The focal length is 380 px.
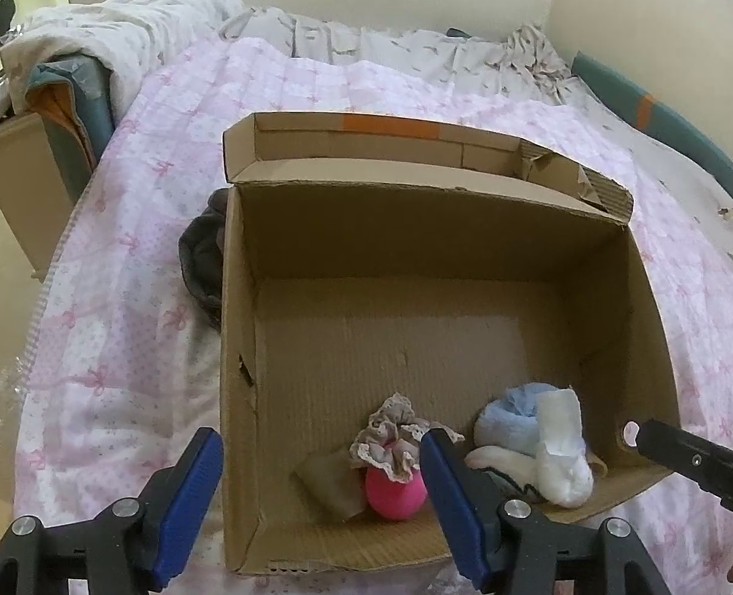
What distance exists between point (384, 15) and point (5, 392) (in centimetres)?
188.9

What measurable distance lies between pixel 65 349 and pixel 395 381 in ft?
0.911

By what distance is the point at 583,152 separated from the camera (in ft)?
2.225

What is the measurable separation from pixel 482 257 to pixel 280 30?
871mm

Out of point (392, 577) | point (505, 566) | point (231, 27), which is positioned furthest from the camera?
point (231, 27)

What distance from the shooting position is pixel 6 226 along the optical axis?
102.4 centimetres

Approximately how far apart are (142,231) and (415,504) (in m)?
0.326

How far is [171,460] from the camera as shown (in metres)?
0.210

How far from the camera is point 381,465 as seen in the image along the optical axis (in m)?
0.186

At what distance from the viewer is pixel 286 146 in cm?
33.6

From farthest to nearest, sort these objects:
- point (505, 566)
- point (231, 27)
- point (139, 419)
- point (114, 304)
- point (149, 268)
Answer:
point (231, 27)
point (149, 268)
point (114, 304)
point (139, 419)
point (505, 566)

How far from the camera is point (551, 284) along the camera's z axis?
0.322m

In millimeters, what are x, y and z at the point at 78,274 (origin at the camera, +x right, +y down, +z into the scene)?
(-271, -30, 280)

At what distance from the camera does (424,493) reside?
0.193 metres

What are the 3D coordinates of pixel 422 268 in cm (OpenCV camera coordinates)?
(4.3, -2.2, 28.6)

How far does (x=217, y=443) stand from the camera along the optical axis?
4.05 inches

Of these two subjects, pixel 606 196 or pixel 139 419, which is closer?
pixel 139 419

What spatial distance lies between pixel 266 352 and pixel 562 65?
165.0 centimetres

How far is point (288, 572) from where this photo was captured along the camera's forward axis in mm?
114

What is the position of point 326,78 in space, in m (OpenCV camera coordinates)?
(-0.070, -0.471, 0.699)

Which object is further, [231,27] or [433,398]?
[231,27]

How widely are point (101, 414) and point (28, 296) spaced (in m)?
1.079

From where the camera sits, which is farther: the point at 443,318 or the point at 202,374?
the point at 443,318
